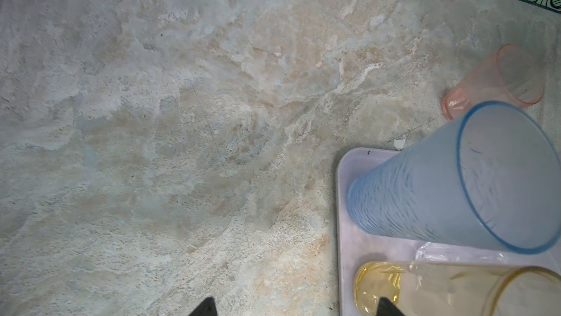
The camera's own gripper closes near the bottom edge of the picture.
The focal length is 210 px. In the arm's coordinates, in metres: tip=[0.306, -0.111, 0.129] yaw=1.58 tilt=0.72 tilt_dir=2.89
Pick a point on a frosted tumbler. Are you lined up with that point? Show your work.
Frosted tumbler: pixel (502, 198)
Where the gripper would land if it went straight down: (266, 269)
Error right in the picture ≈ 0.155 m
Error up in the picture ≈ 0.055 m
Picture right, in the arm's axes = (cos(yaw), sin(yaw)) = (cos(1.58), sin(1.58)) = (-0.009, 1.000)
Picture up, in the arm's axes = (-sin(yaw), cos(yaw)) = (-1.000, -0.009)
Move = error right × picture right + error up × picture up = 0.155 × (-0.009, 1.000) + 0.055 × (-1.000, -0.009) = (-0.056, 0.155) m
Target = tip + move = (0.306, -0.111) + (-0.056, 0.155) = (0.250, 0.044) m
Length of the move = √((-0.056)² + 0.155²) = 0.165 m
Lined up (within 0.02 m)? 0.165 ≥ 0.02, so no
